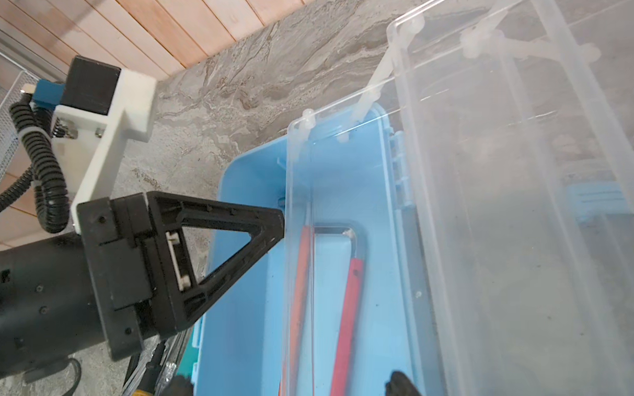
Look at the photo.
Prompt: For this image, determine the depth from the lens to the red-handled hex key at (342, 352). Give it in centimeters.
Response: 25.7 centimeters

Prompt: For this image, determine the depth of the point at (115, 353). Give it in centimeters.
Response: 13.5 centimeters

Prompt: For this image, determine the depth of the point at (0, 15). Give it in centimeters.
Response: 60.2 centimeters

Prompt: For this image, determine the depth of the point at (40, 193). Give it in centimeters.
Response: 16.1 centimeters

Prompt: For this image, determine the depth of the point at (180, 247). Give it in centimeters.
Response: 17.4 centimeters

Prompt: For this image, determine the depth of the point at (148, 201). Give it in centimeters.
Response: 16.2 centimeters

